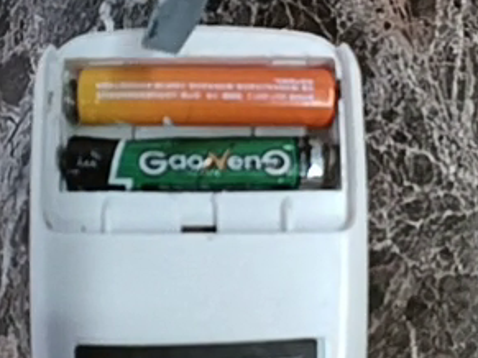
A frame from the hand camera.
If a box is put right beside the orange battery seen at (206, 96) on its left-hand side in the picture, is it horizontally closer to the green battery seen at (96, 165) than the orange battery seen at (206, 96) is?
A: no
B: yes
B: yes
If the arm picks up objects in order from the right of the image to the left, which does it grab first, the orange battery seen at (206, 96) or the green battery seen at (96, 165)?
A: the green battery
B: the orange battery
B: the orange battery
